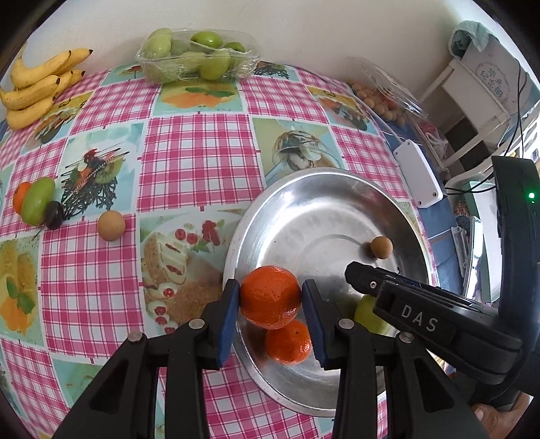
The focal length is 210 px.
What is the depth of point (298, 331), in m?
0.14
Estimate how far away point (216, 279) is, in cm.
16.2
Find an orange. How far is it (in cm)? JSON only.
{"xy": [270, 290], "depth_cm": 11.5}
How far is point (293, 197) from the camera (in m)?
0.19
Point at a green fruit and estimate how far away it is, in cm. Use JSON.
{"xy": [364, 316], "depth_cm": 16.0}
